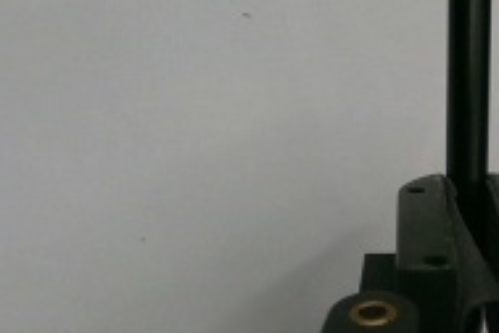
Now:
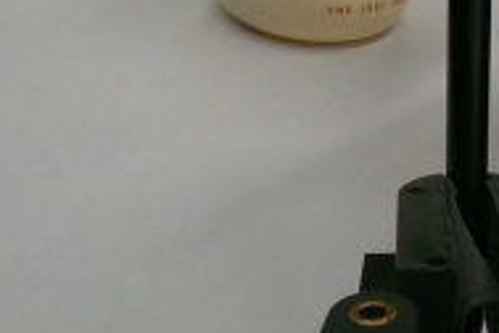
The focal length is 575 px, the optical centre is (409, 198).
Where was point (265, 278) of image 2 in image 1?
out of view
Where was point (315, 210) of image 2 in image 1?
out of view
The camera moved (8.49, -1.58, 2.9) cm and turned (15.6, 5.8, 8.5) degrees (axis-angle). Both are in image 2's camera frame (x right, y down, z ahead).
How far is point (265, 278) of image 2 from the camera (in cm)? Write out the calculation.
In image 1: out of view, so can't triangulate
Estimated depth ~ 16.9 cm
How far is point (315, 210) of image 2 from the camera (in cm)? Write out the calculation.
In image 1: out of view, so can't triangulate
Estimated depth ~ 19.6 cm
